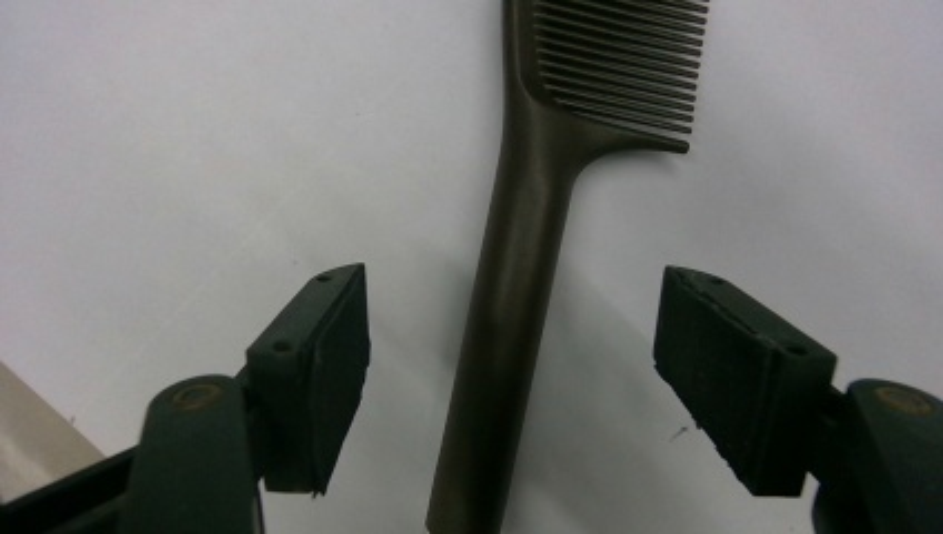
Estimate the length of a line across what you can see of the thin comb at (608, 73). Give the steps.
Actual size ~ 4.0 cm
Edges: (539, 73), (697, 73)
Apparent size = 697 - 539 = 158 px
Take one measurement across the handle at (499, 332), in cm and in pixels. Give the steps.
Actual size ~ 1.7 cm
Edges: (469, 326), (538, 340)
Apparent size = sqrt((538 - 469)**2 + (340 - 326)**2) = 70 px
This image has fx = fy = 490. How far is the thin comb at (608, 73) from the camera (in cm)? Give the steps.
Distance = focal length * actual size / apparent size = 490 * 4.0 / 158 = 12.4 cm
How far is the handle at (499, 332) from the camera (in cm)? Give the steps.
Distance = focal length * actual size / apparent size = 490 * 1.7 / 70 = 11.9 cm
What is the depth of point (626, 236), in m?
0.13
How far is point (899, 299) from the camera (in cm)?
12.5
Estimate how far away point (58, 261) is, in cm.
13.1
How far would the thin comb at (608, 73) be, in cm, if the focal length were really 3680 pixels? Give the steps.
Distance = focal length * actual size / apparent size = 3680 * 4.0 / 158 = 93.2 cm
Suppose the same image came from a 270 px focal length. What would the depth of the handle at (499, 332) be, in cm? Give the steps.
Distance = focal length * actual size / apparent size = 270 * 1.7 / 70 = 6.6 cm
